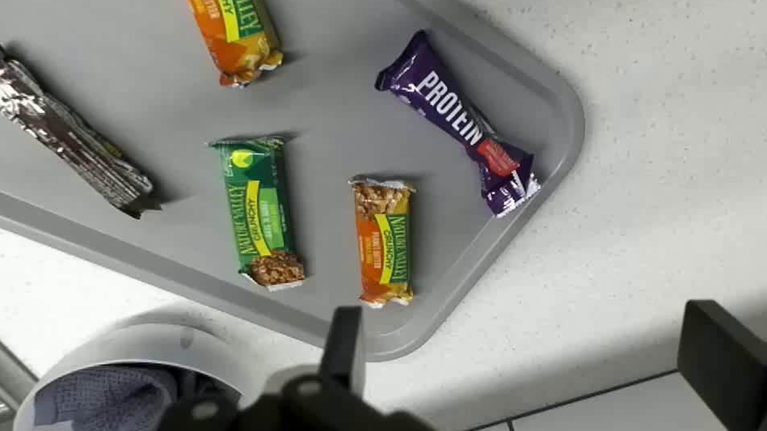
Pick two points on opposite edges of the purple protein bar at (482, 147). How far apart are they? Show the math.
Actual size ≈ 14.0 cm
Opposite edges: (398, 58), (529, 197)
Size in pixels = sqrt((529 - 398)^2 + (197 - 58)^2) = 191 px
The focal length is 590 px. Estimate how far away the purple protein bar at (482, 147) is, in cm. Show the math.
Depth = focal length * actual size / size in pixels = 590 * 14.0 / 191 = 43.2 cm
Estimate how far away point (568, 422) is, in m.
0.63
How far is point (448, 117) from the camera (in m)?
0.41
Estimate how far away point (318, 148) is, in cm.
44.2
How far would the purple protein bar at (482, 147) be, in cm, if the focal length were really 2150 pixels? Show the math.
Depth = focal length * actual size / size in pixels = 2150 * 14.0 / 191 = 157.6 cm
